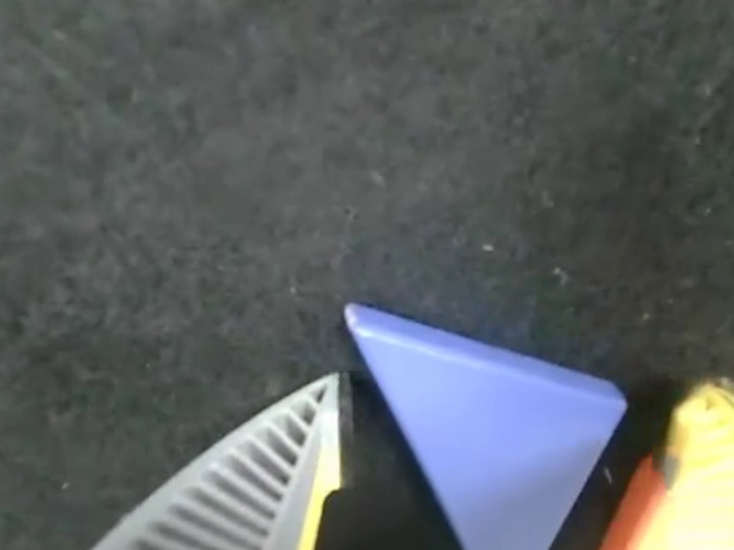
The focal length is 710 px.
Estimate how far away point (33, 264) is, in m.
0.101
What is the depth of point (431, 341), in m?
0.106
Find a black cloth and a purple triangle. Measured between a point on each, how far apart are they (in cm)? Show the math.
Black cloth: pixel (574, 142), depth: about 10.4 cm
Purple triangle: pixel (506, 429), depth: about 10.9 cm
Gap across the image: about 4.4 cm
Depth gap = 10.9 - 10.4 = 0.5 cm
Straight-line distance = sqrt(gap across the image^2 + depth gap^2) = sqrt(4.4^2 + 0.5^2) = 4.4 cm
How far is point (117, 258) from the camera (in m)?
0.102
